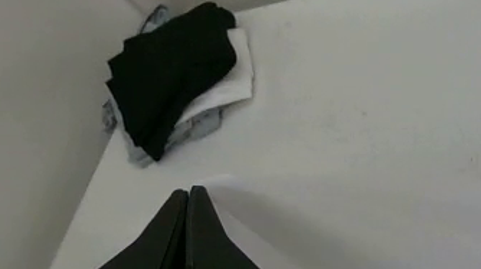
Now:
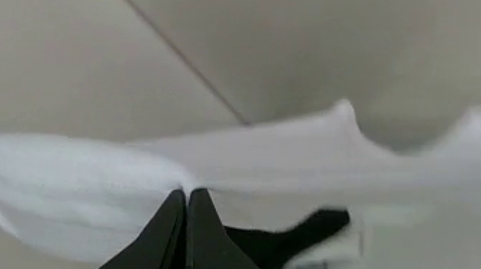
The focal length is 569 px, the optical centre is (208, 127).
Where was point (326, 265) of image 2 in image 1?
[222, 114]
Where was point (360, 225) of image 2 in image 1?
[253, 67]
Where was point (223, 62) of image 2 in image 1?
out of view
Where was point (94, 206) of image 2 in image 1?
out of view
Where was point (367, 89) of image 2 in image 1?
out of view
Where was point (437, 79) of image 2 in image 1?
out of view
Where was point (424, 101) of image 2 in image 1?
out of view
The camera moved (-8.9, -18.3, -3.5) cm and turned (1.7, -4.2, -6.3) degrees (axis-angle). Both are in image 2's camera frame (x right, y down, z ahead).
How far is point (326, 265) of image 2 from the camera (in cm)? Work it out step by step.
Same point in image 1: (222, 114)
Lens distortion: small
With the camera's turn undone = (222, 114) rotated by (-1.7, 4.2, 6.3) degrees = (264, 135)
Disparity in y = 135 - 265 = -130 px
Pixels from centre = 135 - 127 = 8 px
Depth = (focal length × move down - pixels from centre × move ahead) / disparity = (569 × (-18.3) - 8 × (-3.5)) / (-130) = (-10412.7 - (-28)) / (-130) = -10384.7 / (-130) = 79.9 cm
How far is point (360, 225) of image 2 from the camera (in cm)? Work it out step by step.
Same point in image 1: (253, 67)
Lens distortion: small
With the camera's turn undone = (253, 67) rotated by (-1.7, 4.2, 6.3) degrees = (300, 91)
Disparity in y = 91 - 225 = -134 px
Pixels from centre = 91 - 127 = -36 px
Depth = (focal length × move down - pixels from centre × move ahead) / disparity = (569 × (-18.3) - (-36) × (-3.5)) / (-134) = (-10412.7 - 126) / (-134) = -10538.7 / (-134) = 78.6 cm
